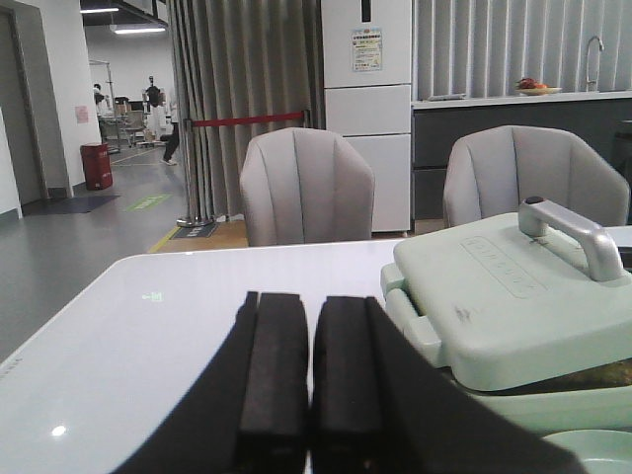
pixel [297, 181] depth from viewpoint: 180.3 centimeters.
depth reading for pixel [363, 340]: 10.0 centimeters.
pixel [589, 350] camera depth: 34.6 centimeters.
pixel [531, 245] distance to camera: 48.0 centimeters.
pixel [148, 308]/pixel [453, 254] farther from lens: Pixel [148, 308].
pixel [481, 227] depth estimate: 55.2 centimeters.
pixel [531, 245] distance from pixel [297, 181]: 136.2 centimeters.
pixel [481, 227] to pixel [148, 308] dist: 45.6 centimeters.
